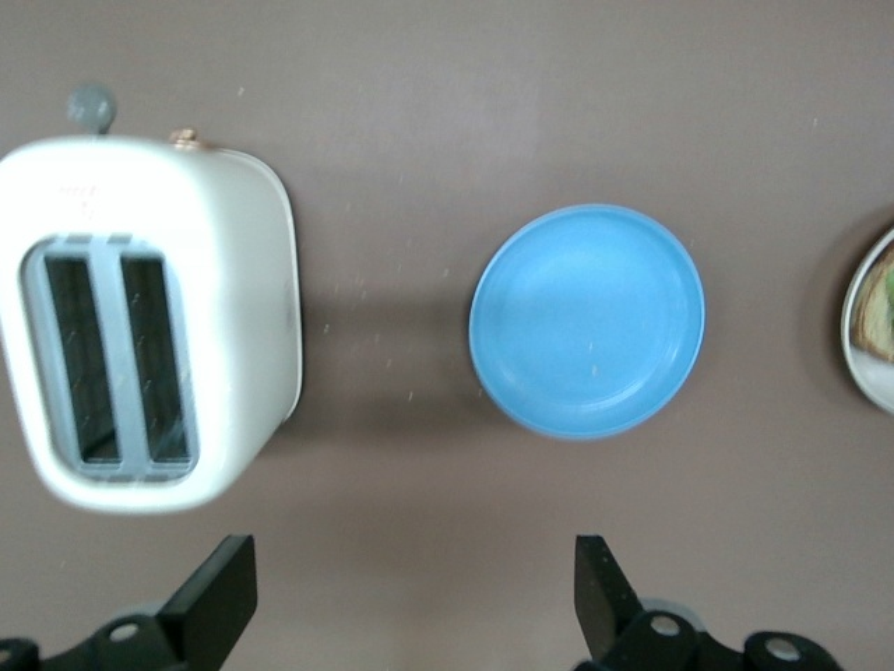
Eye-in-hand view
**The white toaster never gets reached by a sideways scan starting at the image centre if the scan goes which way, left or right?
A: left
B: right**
B

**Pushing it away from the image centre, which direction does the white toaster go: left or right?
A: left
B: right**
A

